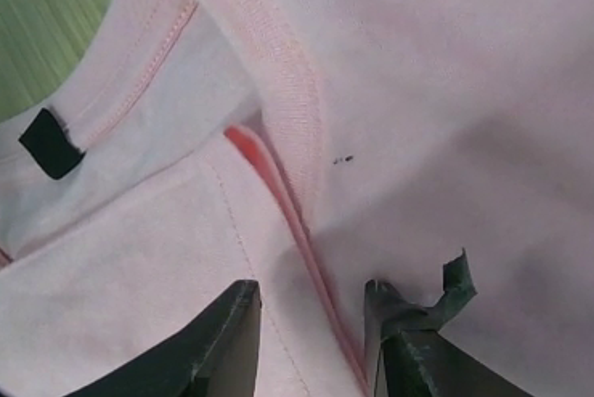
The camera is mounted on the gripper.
sideways offset of the salmon-pink soft cloth t-shirt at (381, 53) from fingertips (cm):
1.6 right
fingertip plane to the salmon-pink soft cloth t-shirt (cm):
3.6
